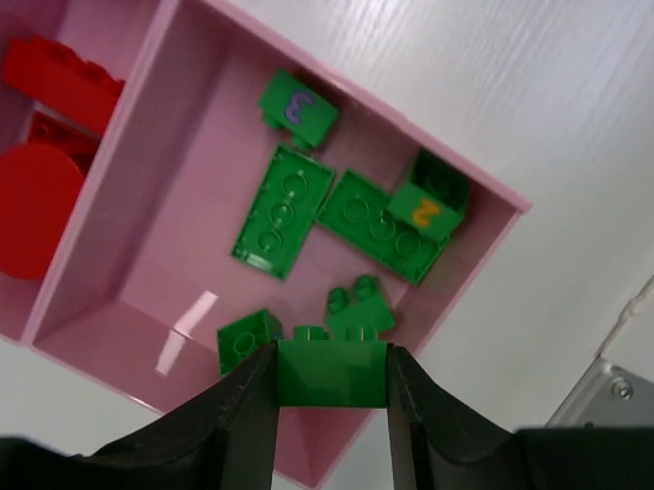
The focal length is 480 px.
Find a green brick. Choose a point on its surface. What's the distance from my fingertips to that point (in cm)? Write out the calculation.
Where the fingertips would meet: at (333, 356), depth ~ 14.9 cm
Green brick: at (294, 185), depth ~ 24.6 cm
Forward = object depth - fingertip depth = 24.6 - 14.9 = 9.7 cm
Right of the fingertips ~ -2.4 cm
Down from the fingertips ~ -7.5 cm
Distance = sqrt(forward**2 + right**2 + down**2) = sqrt(9.7**2 + (-2.4)**2 + (-7.5)**2) = 12.5 cm
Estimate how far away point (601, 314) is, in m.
0.27
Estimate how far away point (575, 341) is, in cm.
27.9
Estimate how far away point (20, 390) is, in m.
0.30
